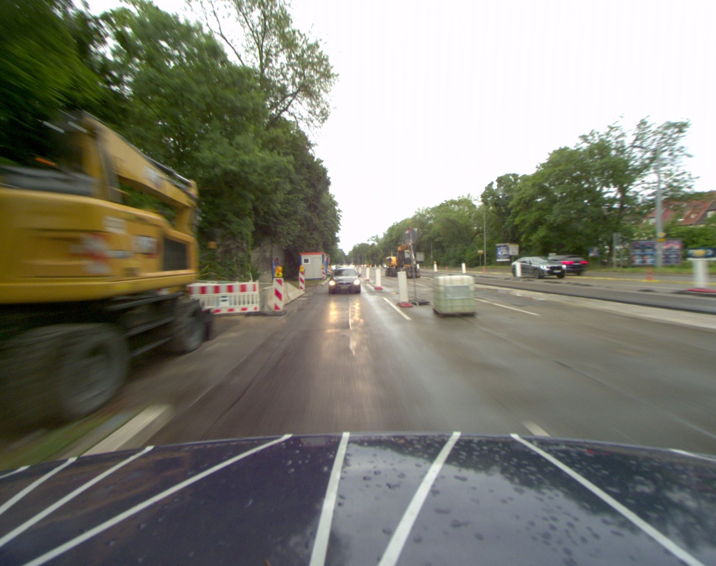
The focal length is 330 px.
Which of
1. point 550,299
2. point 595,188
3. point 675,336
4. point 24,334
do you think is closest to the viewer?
point 24,334

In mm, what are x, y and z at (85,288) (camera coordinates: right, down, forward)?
(-3104, 60, 3634)

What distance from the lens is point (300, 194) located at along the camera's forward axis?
90.7 ft

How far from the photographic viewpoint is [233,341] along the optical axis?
7521 mm

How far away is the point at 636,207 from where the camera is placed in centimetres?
3253

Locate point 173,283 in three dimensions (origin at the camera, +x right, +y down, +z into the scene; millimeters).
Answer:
(-3177, -4, 5541)

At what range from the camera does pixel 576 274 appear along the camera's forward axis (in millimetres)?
25467

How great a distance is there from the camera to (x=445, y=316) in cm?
925

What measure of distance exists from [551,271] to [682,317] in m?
16.6

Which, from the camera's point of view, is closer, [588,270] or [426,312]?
[426,312]

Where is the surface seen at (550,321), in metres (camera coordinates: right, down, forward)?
(5.20, 1.03, 9.11)

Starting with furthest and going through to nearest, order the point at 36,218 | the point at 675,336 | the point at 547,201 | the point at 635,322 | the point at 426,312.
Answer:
the point at 547,201, the point at 426,312, the point at 635,322, the point at 675,336, the point at 36,218

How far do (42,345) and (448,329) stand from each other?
25.2 ft

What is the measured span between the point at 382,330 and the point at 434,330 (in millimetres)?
1331

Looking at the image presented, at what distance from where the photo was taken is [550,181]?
37510 mm

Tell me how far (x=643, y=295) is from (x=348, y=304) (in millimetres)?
11967

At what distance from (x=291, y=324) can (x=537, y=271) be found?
22.0 metres

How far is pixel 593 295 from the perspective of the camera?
47.2ft

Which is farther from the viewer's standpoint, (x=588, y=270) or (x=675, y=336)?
(x=588, y=270)

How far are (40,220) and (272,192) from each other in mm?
14755

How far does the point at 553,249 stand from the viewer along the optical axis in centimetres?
4548

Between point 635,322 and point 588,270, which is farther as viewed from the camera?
point 588,270

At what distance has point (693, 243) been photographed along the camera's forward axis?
40.5 meters
